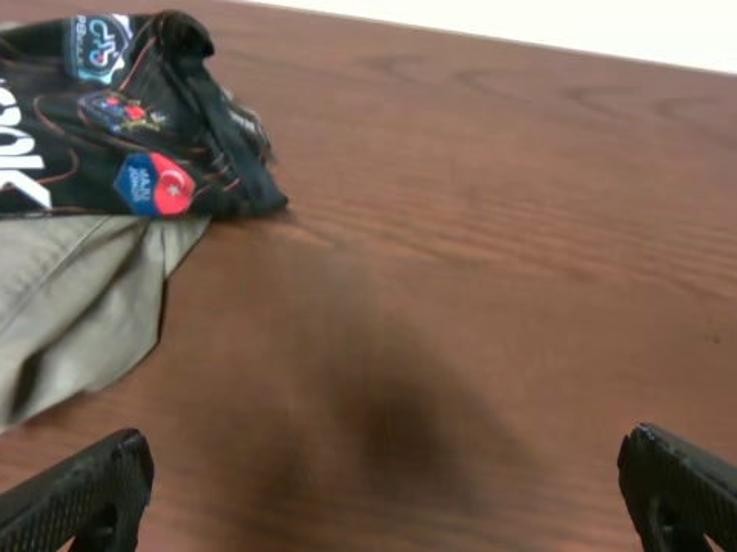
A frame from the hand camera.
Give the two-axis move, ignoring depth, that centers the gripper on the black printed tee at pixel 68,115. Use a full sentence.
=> In its own frame, the gripper should go toward the black printed tee at pixel 68,115 by 16.3 cm to the left and 3.5 cm up.
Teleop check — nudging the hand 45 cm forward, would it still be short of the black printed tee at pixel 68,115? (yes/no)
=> No.
